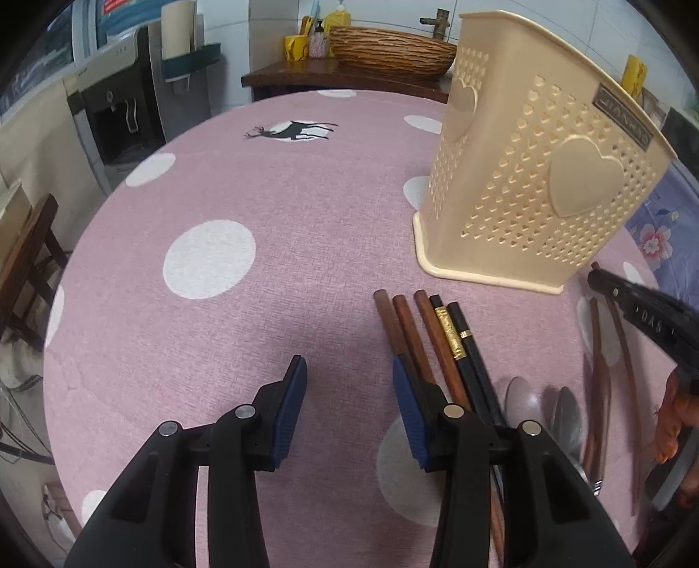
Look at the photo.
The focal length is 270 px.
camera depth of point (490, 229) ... 5 in
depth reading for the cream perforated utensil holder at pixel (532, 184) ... 4 in
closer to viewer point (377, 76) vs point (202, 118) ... point (377, 76)
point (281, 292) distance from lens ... 6 in
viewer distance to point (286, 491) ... 4 in
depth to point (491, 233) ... 5 in
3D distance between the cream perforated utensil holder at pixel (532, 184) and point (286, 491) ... 7 in
